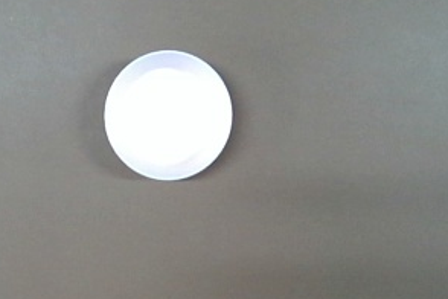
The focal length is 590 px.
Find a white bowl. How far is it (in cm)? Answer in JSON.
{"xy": [168, 115], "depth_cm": 59.3}
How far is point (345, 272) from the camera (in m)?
0.616
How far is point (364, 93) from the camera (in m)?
0.586
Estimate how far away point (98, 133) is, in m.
0.600
